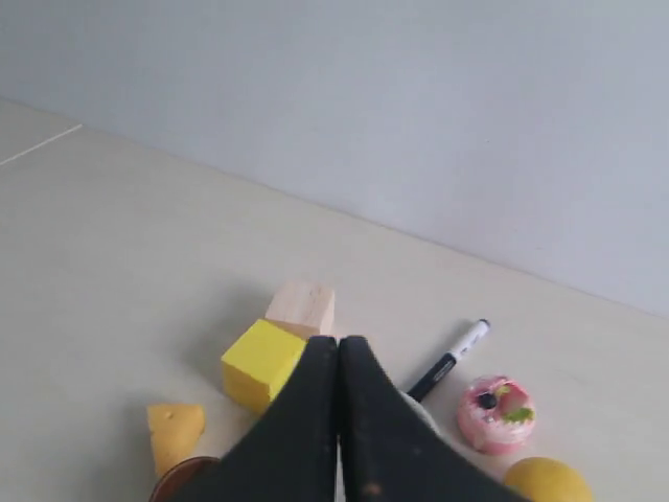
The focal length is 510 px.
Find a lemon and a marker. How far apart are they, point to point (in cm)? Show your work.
Lemon: pixel (545, 480), depth ≈ 40.4 cm
Marker: pixel (477, 332), depth ≈ 57.8 cm
Gap across the image ≈ 8.1 cm
Depth gap = 57.8 − 40.4 = 17.4 cm
Total distance = √(gap across the image² + depth gap²) = √(8.1² + 17.4²) = 19.2 cm
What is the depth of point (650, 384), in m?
0.54
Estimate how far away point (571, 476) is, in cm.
40.9
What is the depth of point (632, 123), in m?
0.51
